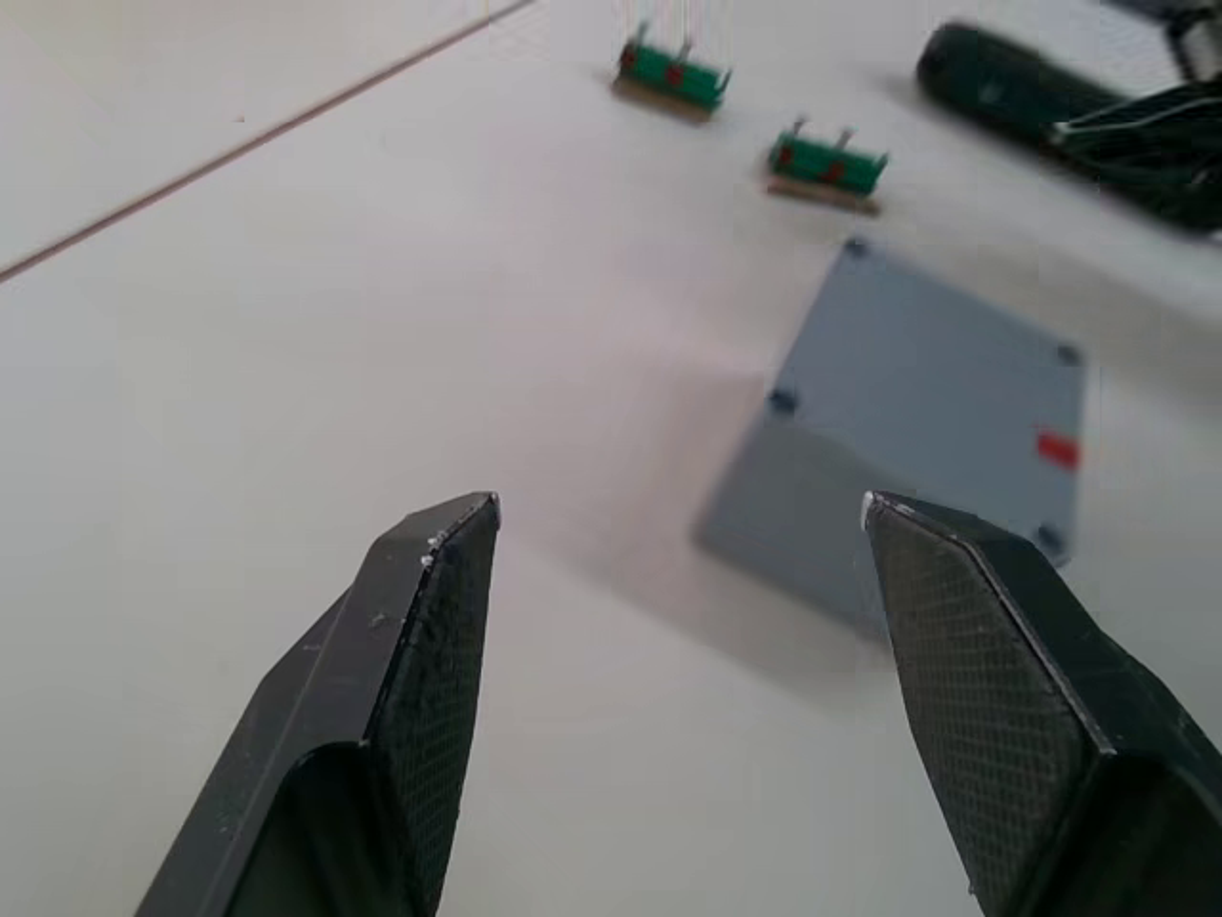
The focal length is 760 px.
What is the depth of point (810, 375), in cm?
16.3
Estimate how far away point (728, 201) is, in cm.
29.0
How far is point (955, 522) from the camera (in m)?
0.082
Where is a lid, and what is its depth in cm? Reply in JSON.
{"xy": [936, 381], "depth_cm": 17.2}
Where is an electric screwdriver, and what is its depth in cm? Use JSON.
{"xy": [1005, 98], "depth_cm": 37.2}
